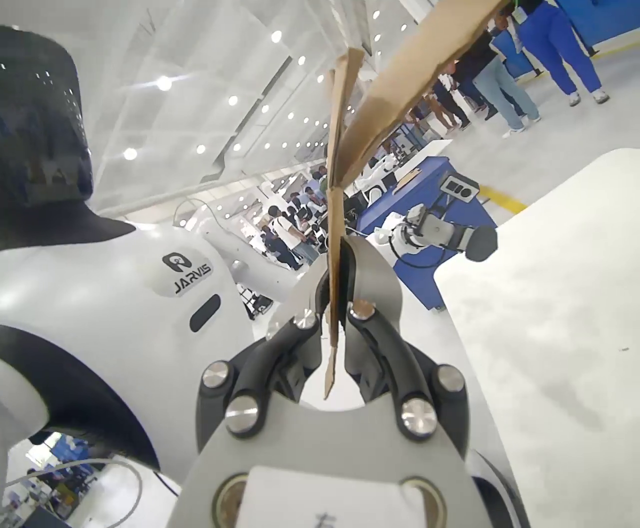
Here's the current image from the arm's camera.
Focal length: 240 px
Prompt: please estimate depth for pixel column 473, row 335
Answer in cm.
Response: 49.6 centimetres

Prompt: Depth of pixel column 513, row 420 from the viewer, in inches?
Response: 13.4 inches

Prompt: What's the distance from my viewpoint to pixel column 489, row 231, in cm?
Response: 37.2 centimetres

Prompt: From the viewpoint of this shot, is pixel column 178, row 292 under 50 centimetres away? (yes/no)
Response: yes

